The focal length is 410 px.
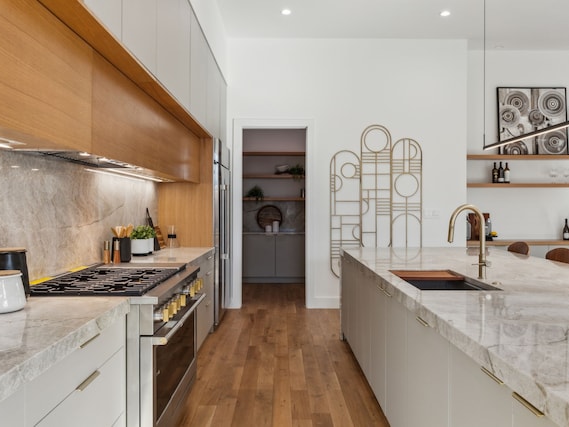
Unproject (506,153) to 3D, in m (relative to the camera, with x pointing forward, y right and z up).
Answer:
(5.39, 2.89, 0.78)

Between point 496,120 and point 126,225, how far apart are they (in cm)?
485

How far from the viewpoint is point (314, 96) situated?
16.7 ft

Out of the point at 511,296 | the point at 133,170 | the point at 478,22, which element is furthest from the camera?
the point at 478,22

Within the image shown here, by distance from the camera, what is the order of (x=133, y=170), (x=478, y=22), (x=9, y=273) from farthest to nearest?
(x=478, y=22)
(x=133, y=170)
(x=9, y=273)

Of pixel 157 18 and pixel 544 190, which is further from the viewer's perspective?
pixel 544 190

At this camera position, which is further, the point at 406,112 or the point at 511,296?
the point at 406,112

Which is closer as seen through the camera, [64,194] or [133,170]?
[64,194]

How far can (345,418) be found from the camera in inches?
93.2

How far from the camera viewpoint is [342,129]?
5.09 m

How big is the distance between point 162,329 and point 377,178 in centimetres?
383

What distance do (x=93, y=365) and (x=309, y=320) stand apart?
3313 millimetres

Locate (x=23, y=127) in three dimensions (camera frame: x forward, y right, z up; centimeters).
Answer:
(129, -82, 27)

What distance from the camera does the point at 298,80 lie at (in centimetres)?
508

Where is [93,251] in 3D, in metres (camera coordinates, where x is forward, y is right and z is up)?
(2.57, -1.20, -0.24)

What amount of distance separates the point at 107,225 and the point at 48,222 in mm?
694

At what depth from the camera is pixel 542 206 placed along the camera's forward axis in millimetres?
5519

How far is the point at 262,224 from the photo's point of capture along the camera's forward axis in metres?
6.97

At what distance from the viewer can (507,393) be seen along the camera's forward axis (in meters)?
1.02

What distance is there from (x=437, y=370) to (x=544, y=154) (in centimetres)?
499

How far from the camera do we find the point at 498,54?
18.1ft

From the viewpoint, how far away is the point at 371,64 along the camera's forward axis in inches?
201

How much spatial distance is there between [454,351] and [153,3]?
2.19 meters
